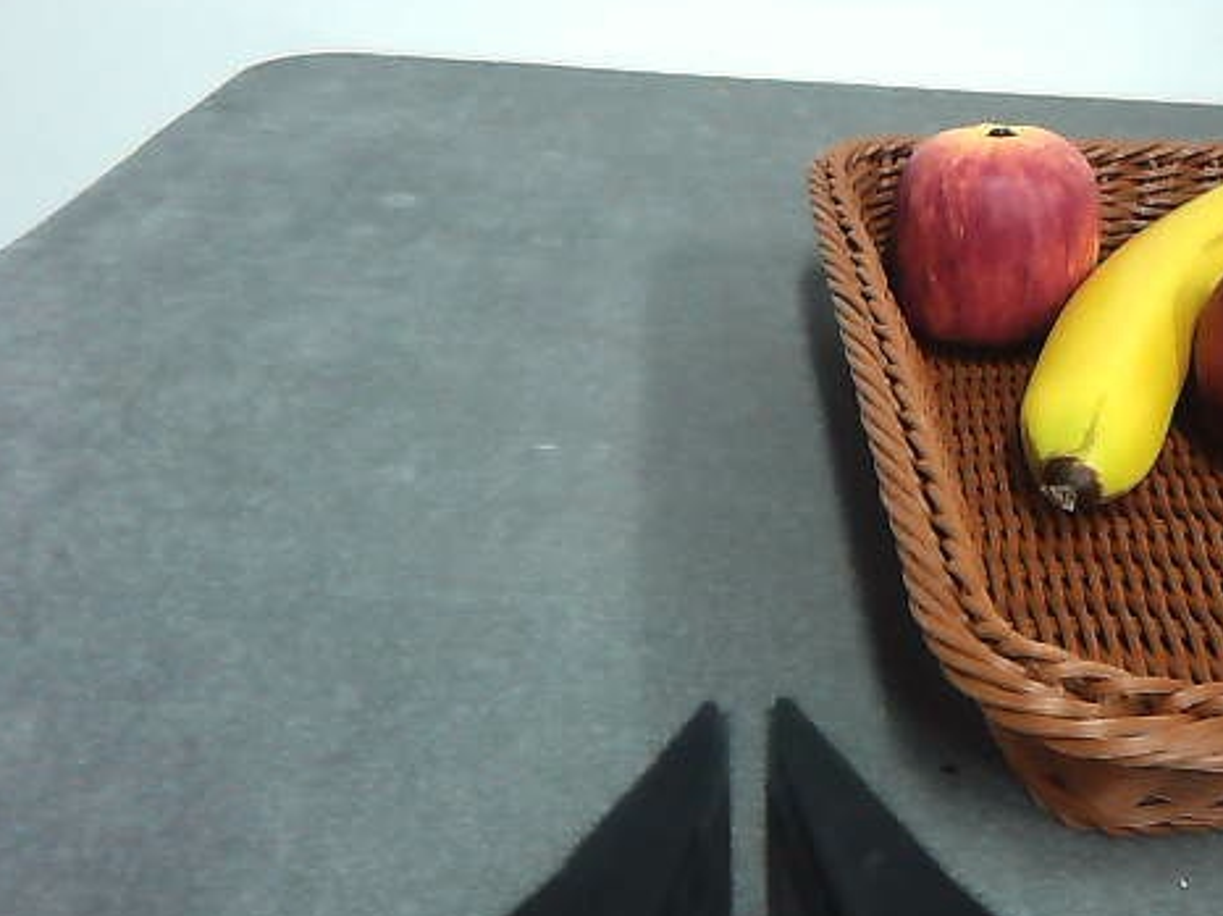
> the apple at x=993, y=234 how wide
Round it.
7 cm
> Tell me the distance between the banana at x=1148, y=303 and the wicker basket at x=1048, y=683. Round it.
18 cm
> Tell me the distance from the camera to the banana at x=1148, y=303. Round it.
36 cm
